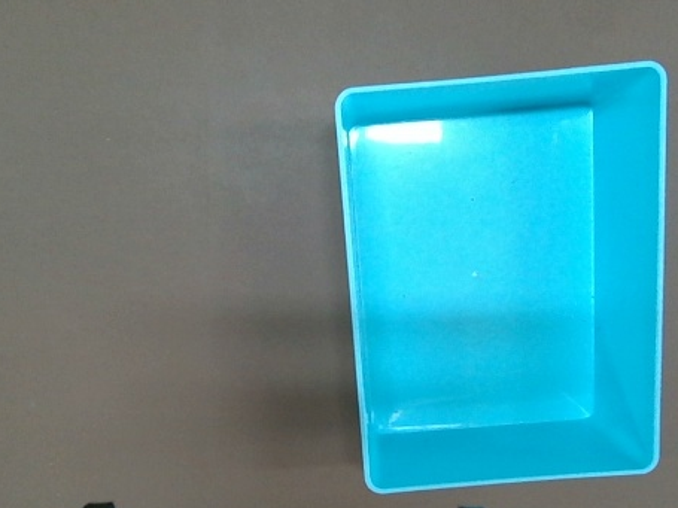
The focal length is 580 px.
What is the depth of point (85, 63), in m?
0.51
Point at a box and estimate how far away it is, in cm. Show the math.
Location: (623, 267)
Endpoints: (498, 76), (529, 480)
Size in the image = sqrt((529 - 498)^2 + (480 - 76)^2) = 405 px
Actual size ≈ 31.9 cm
Distance = focal length * actual size / size in the image = 580 * 31.9 / 405 = 45.7 cm
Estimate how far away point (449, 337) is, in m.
0.55
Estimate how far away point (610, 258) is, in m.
0.51
